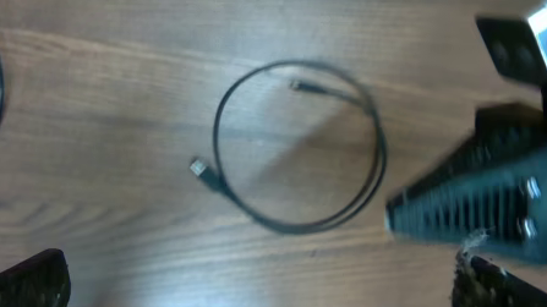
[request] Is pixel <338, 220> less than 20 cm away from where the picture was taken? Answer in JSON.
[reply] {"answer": false}
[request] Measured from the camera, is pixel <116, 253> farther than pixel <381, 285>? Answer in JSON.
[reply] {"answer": false}
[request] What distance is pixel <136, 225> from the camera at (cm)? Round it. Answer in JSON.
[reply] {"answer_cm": 40}
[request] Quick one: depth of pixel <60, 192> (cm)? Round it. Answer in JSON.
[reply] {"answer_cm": 38}
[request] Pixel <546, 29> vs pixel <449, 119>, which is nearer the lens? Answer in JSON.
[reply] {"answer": "pixel <546, 29>"}
